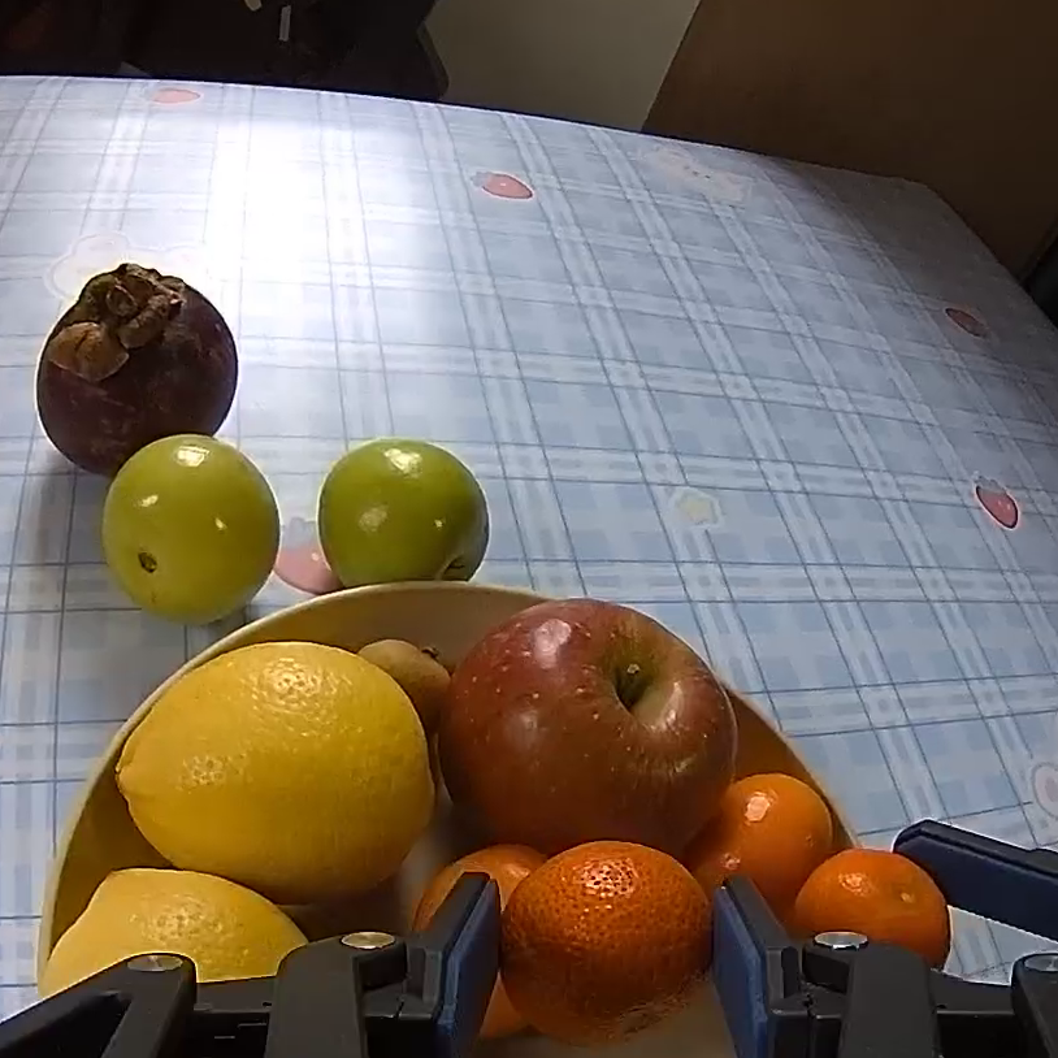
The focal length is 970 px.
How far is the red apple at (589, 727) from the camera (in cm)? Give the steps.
True size ≈ 6.4 cm
Endpoints: (441, 727), (735, 727)
Size in the image = 735 − 441 = 294 px
Depth = focal length × true size / size in the image = 970 × 6.4 / 294 = 21.1 cm
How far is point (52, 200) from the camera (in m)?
0.313
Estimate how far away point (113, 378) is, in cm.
21.8
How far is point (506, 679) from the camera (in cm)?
20.0
